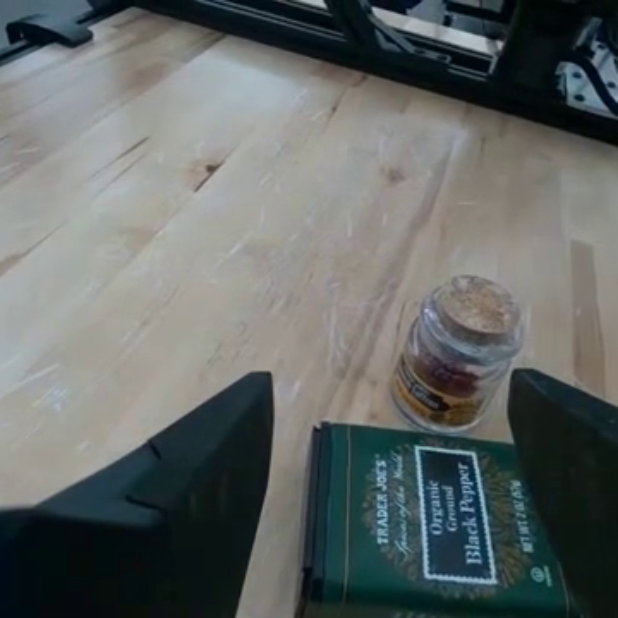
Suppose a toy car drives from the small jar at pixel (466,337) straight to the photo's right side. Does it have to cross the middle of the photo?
No.

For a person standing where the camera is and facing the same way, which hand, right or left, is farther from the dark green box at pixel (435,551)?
Left.

